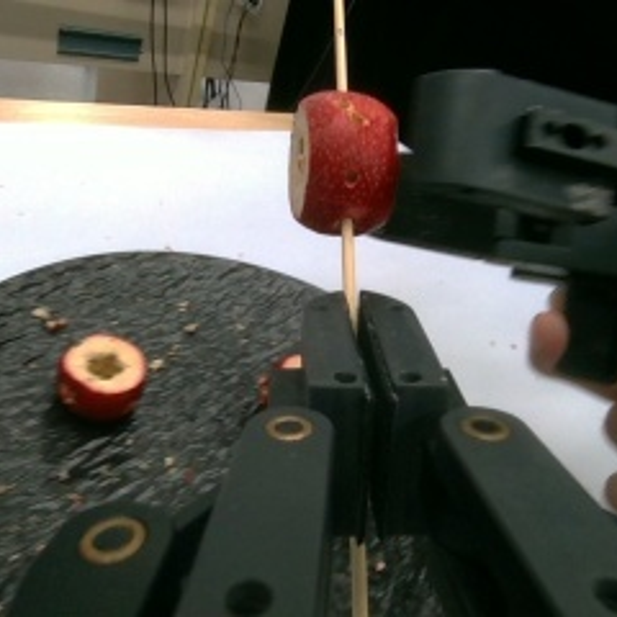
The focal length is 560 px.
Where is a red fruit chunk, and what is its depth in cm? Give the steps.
Location: (343, 155)
Edges: (343, 93), (343, 219)
Size in the image = 219 − 93 = 126 px
Physical size ≈ 2.3 cm
Distance from the camera = focal length × physical size ÷ size in the image = 560 × 2.3 ÷ 126 = 10.2 cm
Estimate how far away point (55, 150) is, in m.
0.359
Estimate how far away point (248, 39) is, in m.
1.566
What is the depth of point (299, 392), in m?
0.084
